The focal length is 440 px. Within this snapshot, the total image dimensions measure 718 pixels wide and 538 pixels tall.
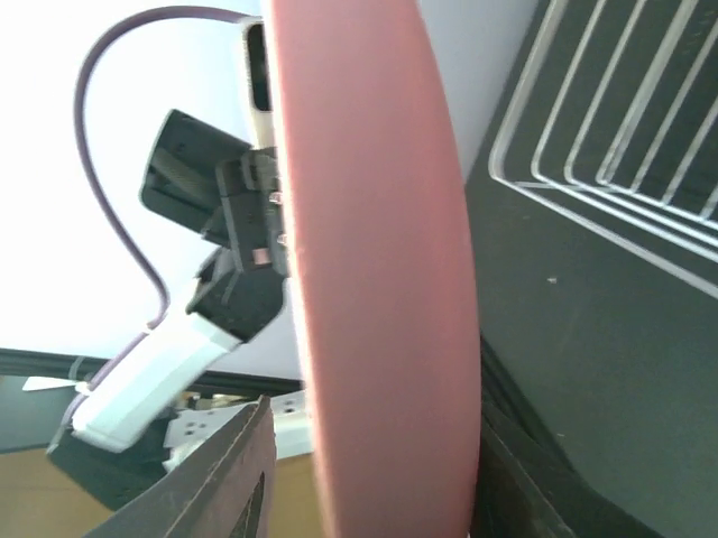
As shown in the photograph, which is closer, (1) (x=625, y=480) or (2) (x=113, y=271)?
(1) (x=625, y=480)

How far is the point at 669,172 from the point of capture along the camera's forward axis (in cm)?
32.7

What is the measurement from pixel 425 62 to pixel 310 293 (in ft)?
0.129

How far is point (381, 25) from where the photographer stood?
0.064 meters

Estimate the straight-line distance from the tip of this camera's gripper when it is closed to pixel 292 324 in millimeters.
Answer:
670

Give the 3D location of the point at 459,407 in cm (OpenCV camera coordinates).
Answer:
(1.6, 2.1, 6.8)

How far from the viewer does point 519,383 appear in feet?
1.462

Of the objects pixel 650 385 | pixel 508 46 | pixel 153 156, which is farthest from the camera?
pixel 508 46

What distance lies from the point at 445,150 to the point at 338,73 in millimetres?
20

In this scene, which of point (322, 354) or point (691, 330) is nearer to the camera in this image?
point (322, 354)

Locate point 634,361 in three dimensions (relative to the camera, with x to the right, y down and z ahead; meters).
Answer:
(0.210, 0.068, 0.327)

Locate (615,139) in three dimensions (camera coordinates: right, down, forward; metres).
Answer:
(0.229, -0.115, 0.381)

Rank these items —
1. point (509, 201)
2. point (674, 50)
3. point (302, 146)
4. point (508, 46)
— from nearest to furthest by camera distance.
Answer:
point (302, 146) < point (674, 50) < point (509, 201) < point (508, 46)

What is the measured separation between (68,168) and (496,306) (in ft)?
1.905

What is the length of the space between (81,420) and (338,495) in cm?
42.0

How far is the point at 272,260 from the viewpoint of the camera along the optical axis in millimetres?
249

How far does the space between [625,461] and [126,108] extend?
65.4 centimetres

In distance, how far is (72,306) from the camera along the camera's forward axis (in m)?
0.681

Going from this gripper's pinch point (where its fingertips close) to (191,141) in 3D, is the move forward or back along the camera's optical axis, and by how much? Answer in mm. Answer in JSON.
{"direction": "forward", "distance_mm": 186}

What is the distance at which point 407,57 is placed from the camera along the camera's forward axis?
0.212ft

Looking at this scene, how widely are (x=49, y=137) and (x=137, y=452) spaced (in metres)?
0.419

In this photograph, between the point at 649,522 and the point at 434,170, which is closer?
the point at 434,170

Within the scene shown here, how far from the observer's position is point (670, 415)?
29.5 cm

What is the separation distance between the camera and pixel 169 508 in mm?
54

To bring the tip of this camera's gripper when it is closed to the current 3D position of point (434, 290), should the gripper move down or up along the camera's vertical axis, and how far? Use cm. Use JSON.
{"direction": "up", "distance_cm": 3.0}

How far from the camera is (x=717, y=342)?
0.275 metres

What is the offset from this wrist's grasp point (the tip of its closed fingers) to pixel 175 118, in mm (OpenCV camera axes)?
(-118, -131, 185)
